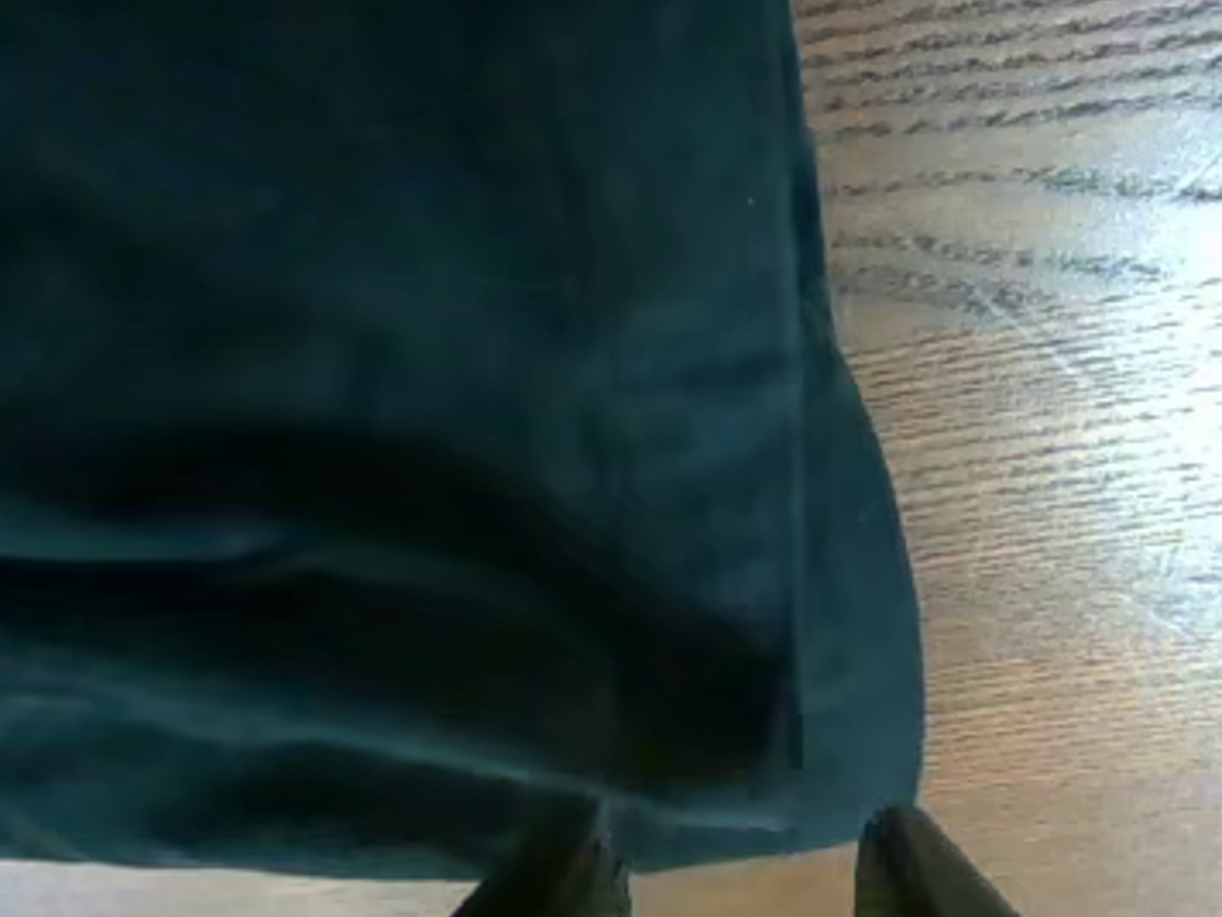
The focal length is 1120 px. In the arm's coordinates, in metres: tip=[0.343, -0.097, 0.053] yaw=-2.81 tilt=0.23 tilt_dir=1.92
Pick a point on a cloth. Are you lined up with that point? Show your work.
Cloth: pixel (272, 499)
Where the gripper would land: (739, 469)
Error right in the image ≈ -0.059 m
Error up in the image ≈ -0.004 m
Image right, in the arm's axes = (cos(yaw), sin(yaw)) = (cos(-2.81), sin(-2.81)) = (-0.946, -0.326)
Image up, in the arm's axes = (-sin(yaw), cos(yaw)) = (0.326, -0.946)
Move = error right * image right + error up * image up = -0.059 * (-0.946, -0.326) + (-0.004) * (0.326, -0.946) = (0.055, 0.023) m
New position = tip + move = (0.343, -0.097) + (0.055, 0.023) = (0.398, -0.074) m
Length of the move = sqrt(0.055^2 + 0.023^2) = 0.060 m
Lined up (within 0.02 m)? 0.060 >= 0.02, so no
